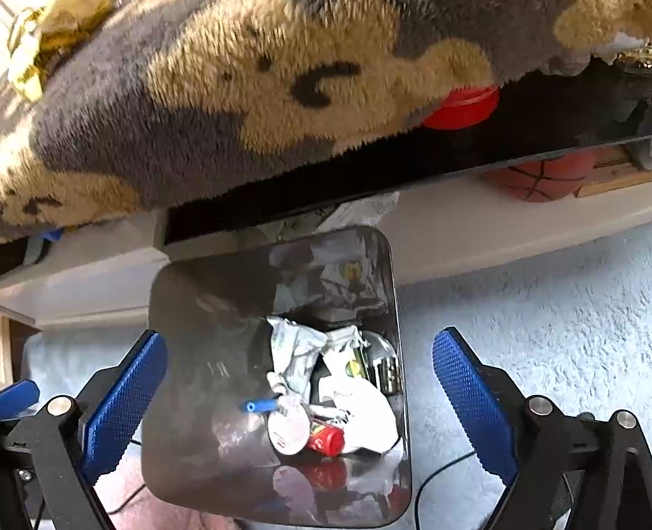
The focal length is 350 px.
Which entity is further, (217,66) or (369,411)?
(369,411)

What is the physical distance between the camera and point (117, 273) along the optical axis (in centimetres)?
35.0

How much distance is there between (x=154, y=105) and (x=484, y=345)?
1.355 feet

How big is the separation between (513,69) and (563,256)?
36.4cm

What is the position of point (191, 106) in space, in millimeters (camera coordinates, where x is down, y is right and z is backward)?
(-66, -56, -129)

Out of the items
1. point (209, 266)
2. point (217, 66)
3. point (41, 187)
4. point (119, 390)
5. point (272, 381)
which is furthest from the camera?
point (272, 381)

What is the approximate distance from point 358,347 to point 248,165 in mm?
266

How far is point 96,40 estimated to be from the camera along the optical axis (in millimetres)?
144

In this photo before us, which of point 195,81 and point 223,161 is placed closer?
point 195,81

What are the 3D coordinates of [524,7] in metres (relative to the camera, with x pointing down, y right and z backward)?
(-0.096, 0.080, -0.092)

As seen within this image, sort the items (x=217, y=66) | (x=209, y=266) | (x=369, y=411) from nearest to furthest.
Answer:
1. (x=217, y=66)
2. (x=209, y=266)
3. (x=369, y=411)

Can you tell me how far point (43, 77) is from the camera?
0.146 metres

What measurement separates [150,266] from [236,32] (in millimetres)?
296

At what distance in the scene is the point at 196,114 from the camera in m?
0.134

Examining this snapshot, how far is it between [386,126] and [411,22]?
0.061 meters

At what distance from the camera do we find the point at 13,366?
1.915ft

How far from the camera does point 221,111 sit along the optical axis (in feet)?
0.446

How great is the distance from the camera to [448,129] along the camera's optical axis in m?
0.260

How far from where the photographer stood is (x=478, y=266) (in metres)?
0.422

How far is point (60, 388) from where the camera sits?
1.828ft

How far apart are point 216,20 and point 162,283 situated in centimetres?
21.8

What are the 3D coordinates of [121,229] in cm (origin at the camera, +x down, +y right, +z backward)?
(-3.4, -21.1, -31.8)

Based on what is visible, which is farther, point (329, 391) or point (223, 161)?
point (329, 391)
